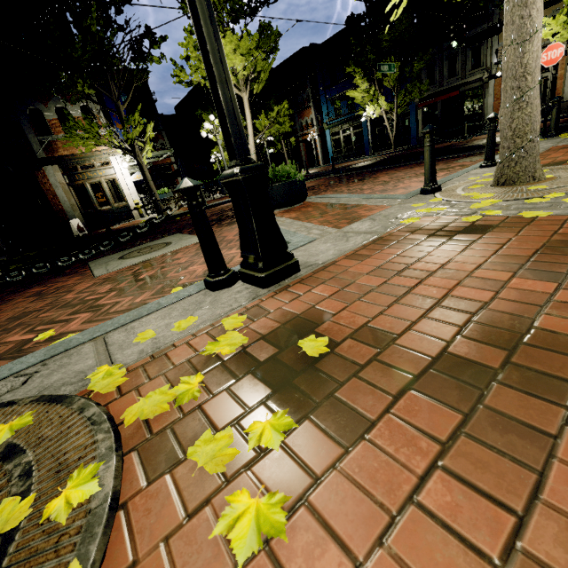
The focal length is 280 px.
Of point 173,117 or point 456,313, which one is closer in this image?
point 456,313

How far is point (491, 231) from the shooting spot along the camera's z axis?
7.48 feet

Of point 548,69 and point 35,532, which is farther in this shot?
point 548,69

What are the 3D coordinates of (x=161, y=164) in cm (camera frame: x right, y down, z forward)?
(-1311, -1273, 3028)

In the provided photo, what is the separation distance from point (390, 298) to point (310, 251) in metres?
1.25

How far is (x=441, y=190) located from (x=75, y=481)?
4612mm

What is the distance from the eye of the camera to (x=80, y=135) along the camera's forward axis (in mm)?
10617

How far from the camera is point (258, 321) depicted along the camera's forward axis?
173 cm

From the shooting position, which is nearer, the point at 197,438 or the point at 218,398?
the point at 197,438

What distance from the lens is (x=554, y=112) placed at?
6883 mm

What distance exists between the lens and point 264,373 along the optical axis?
129cm

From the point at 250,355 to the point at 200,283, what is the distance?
134 cm

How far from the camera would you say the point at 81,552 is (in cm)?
74

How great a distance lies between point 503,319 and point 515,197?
2324mm

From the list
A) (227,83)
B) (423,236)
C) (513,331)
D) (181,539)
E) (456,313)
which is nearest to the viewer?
(181,539)

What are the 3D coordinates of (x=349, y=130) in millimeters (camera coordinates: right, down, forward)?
(6916, -16325, 30109)

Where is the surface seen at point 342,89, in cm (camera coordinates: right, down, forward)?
(592, -1985, 2894)

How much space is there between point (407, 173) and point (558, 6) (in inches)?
790

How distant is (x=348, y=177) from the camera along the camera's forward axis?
1117 cm

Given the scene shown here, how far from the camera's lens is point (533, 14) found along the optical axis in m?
2.73

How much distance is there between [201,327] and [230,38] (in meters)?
13.3

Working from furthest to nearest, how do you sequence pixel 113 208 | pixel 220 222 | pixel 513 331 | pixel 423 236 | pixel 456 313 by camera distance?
pixel 113 208 > pixel 220 222 > pixel 423 236 > pixel 456 313 > pixel 513 331

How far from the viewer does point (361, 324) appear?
146 centimetres
